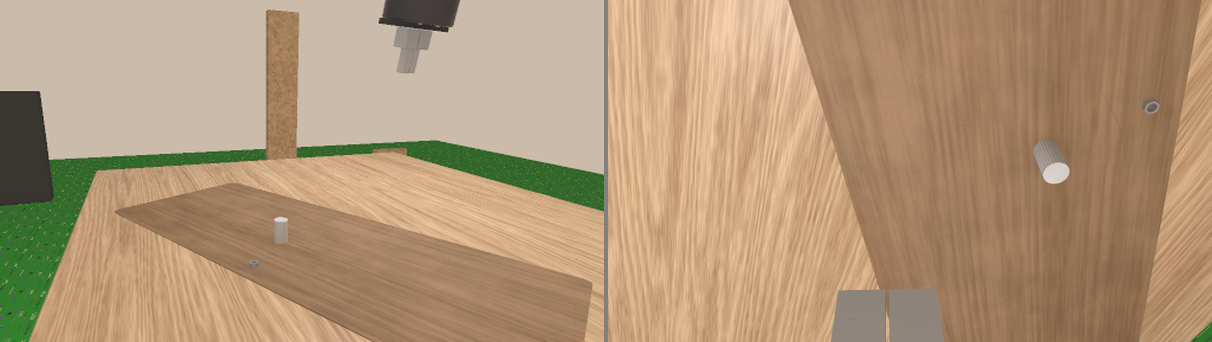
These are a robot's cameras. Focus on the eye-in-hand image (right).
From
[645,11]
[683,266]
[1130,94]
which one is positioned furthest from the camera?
[683,266]

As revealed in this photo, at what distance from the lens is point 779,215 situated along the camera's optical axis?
395mm

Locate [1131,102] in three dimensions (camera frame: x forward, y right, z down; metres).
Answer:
(0.337, 0.159, -0.049)

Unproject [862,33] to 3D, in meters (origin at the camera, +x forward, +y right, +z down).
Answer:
(0.305, -0.031, -0.089)

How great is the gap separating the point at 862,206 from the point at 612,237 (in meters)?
0.221

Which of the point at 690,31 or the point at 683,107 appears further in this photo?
the point at 683,107

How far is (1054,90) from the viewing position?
330mm

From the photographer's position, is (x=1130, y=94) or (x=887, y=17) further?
(x=1130, y=94)

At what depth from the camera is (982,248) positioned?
41.9 cm

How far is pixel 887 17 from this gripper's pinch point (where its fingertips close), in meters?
0.224

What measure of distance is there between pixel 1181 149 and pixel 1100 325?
0.215 m

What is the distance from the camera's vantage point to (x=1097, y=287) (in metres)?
0.450

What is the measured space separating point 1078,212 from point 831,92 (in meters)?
0.226

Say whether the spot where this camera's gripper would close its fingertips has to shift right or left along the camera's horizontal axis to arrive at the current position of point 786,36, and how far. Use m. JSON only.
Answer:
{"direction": "left", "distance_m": 0.075}

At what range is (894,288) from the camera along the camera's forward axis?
448mm

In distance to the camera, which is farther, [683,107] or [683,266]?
[683,266]

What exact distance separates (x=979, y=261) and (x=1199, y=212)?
0.191 metres

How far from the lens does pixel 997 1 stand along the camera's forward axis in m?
0.294

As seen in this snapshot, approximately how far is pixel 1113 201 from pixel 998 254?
10.7 cm

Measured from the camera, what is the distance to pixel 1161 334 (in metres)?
0.498

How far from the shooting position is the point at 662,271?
1.417 ft

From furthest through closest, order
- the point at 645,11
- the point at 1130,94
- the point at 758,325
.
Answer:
the point at 758,325
the point at 1130,94
the point at 645,11

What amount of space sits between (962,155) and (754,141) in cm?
15.8

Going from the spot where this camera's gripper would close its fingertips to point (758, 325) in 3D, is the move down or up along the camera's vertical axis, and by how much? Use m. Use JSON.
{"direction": "down", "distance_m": 0.125}

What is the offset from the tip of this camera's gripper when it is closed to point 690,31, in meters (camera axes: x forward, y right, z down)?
(0.186, -0.136, -0.123)

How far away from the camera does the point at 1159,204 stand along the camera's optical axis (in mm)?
392

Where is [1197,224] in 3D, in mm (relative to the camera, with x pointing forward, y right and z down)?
(407, 249, 47)
